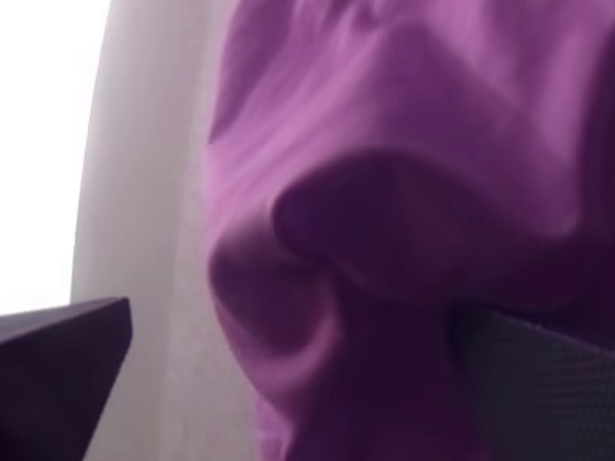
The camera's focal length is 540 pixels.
Question: Give the depth of point (83, 129) relative to the camera. Measure in cm. Reply in plain English.
Answer: Estimated at 33.3 centimeters.

Question: Which object lies further away from the lens, point (609, 181) or point (170, 195)? Reply in plain English.
Answer: My answer is point (170, 195).

Question: Estimate how far from the lens point (515, 458) is. Measure in cm. Reply in plain English.
Answer: I'd say 8.4 centimeters.

